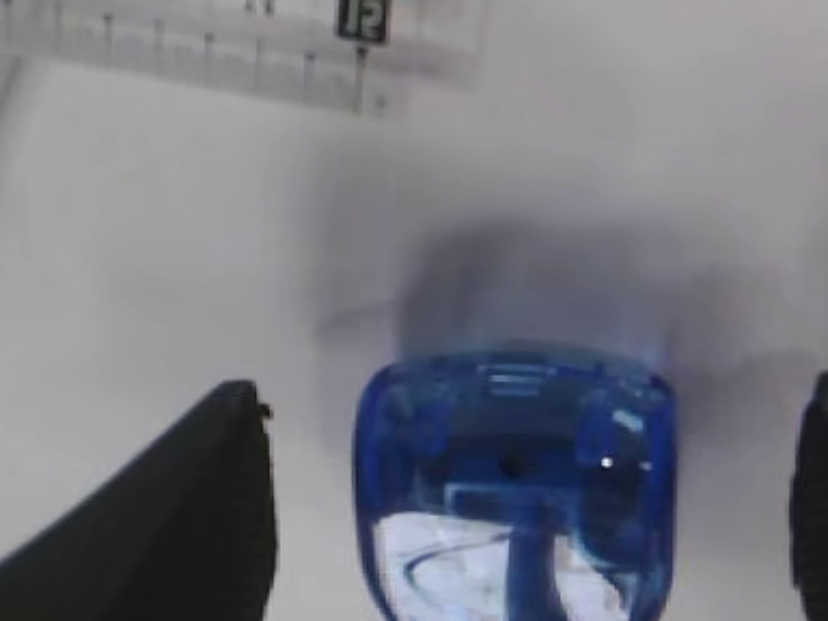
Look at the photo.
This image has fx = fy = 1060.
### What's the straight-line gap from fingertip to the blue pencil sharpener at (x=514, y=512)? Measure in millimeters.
About 11 mm.

